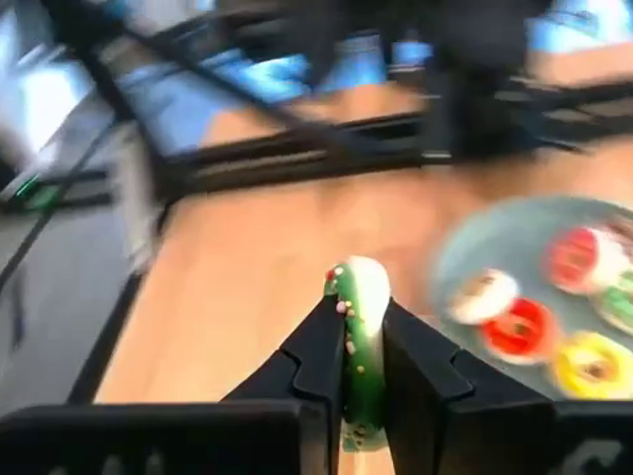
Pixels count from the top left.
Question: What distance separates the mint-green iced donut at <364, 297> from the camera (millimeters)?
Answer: 93 mm

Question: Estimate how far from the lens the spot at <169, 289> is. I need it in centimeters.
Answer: 42.8 cm

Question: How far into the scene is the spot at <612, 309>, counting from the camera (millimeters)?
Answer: 286 mm

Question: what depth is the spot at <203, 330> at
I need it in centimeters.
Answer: 38.3 cm

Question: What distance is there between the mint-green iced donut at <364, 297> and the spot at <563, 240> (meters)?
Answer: 0.293 m

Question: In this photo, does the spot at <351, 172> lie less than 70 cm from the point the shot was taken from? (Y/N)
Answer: Y

